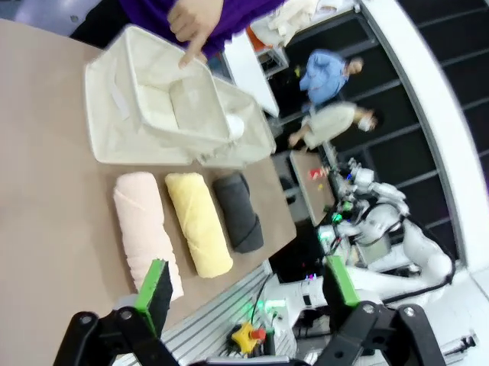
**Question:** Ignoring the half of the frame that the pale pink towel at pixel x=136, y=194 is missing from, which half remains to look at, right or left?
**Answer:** left

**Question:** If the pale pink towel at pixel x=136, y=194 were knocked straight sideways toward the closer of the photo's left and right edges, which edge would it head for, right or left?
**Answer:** left

